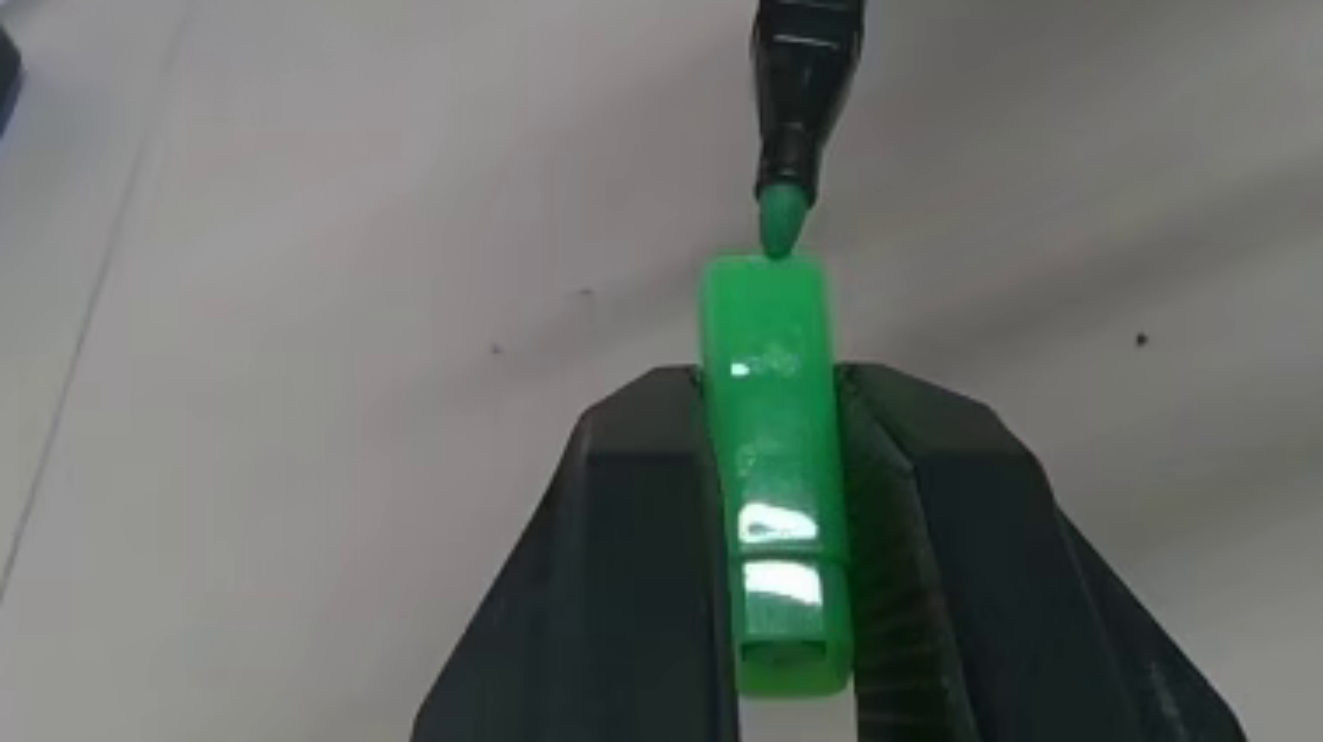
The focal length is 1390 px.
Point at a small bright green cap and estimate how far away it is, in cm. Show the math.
Location: (778, 474)
Edges: (759, 257), (794, 693)
Apparent span = √((794 - 759)² + (693 - 257)²) = 437 px
Physical span ≈ 3.1 cm
Distance from the camera = focal length · physical span / apparent span = 1390 · 3.1 / 437 = 9.9 cm
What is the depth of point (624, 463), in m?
0.08
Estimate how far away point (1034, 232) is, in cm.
20.9
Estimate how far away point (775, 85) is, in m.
0.13
